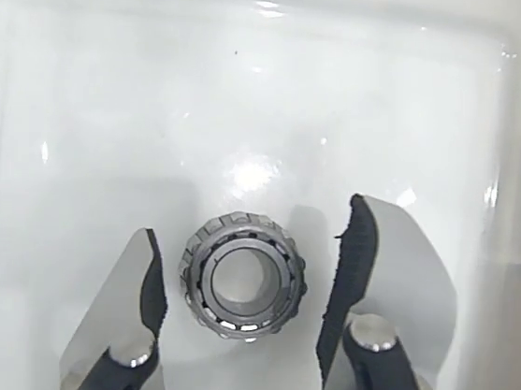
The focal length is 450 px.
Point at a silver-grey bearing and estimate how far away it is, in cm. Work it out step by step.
Pixel: (239, 283)
Edge pixels: (197, 231), (287, 321)
Span in pixels = √((287 - 197)² + (321 - 231)²) = 127 px
True span ≈ 3.9 cm
Distance from the camera = focal length · true span / span in pixels = 450 · 3.9 / 127 = 13.8 cm
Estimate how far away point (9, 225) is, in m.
0.138
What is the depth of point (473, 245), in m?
0.146
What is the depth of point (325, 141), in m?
0.142
